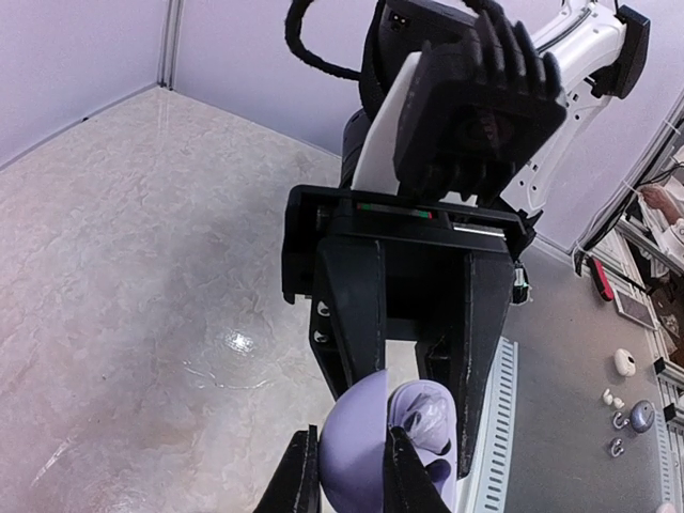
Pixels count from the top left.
How far would I have to move to get from point (592, 183) to point (589, 144) in a straight line (inches)? Round it.
3

i need the depth for point (658, 255)
Give it in inches. Round it.
37

what depth is point (625, 175) at
Give it in inches. Round it.
23

Estimate how far from the lens point (589, 144) is. Give it in inches. Round it.
23

